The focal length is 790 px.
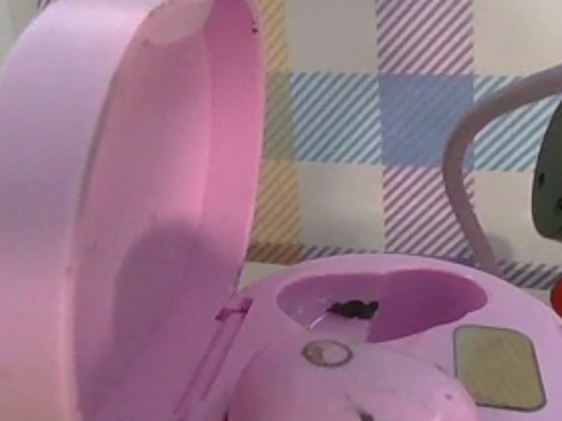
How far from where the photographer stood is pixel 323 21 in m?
0.721

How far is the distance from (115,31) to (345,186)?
0.701 meters

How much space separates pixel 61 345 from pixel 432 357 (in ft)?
0.136

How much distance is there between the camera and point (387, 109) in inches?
28.60

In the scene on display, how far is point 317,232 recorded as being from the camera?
0.801 metres

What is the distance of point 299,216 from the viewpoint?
80.4 cm

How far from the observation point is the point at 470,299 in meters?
0.104

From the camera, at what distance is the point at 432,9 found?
677mm

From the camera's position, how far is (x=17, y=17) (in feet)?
2.446

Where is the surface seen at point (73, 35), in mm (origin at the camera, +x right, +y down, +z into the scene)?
(-18, -16, 73)

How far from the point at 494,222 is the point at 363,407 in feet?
2.218

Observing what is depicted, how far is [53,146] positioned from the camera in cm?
6.8

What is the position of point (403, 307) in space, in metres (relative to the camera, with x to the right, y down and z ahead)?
(0.017, 0.013, 0.108)

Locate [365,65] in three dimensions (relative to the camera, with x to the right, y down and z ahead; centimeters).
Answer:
(7.8, -13.3, 72.0)

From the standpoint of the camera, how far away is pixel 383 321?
0.107 meters

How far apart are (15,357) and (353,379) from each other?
0.097 feet
